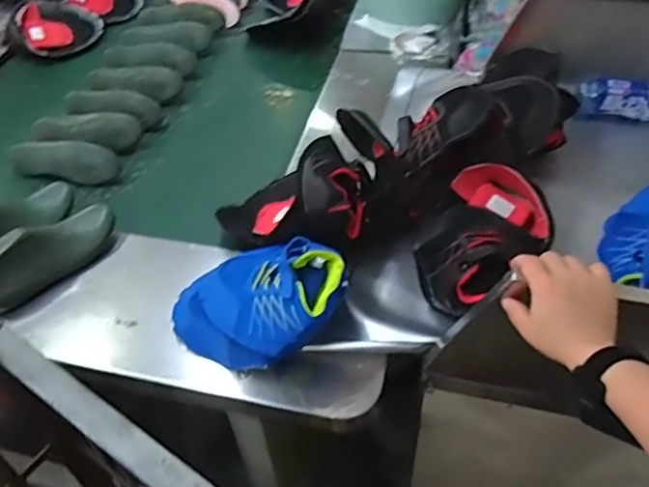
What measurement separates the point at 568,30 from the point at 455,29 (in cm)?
38.3

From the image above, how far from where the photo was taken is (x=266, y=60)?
136.0 centimetres

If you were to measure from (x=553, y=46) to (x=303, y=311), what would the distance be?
2.433 feet

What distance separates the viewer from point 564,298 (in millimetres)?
555

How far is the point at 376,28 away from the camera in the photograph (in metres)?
1.405

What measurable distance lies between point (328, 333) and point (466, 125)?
0.385 meters

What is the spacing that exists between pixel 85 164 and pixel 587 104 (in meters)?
0.907

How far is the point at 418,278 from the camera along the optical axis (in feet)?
2.755

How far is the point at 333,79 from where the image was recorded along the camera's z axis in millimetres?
1305

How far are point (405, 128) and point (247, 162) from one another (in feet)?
0.990

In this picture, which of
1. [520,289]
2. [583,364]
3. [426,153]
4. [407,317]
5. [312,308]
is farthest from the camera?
[426,153]

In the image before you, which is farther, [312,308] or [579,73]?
[579,73]

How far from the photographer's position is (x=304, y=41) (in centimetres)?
136.2

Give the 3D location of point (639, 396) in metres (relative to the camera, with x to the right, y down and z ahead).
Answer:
(0.246, 0.119, 0.466)

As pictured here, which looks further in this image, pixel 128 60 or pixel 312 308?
pixel 128 60

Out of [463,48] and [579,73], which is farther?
[463,48]

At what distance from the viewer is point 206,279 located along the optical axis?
0.817 metres

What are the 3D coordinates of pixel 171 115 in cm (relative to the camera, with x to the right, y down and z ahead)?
(-32.3, -27.0, 126.2)

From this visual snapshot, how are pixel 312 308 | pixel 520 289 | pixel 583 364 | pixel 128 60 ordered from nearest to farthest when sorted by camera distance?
pixel 583 364 → pixel 520 289 → pixel 312 308 → pixel 128 60

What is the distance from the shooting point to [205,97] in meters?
1.299

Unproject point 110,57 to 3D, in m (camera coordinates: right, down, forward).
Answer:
(-0.480, -0.417, 1.342)

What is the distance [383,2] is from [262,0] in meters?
0.344

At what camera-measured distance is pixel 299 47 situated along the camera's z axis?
4.472 feet
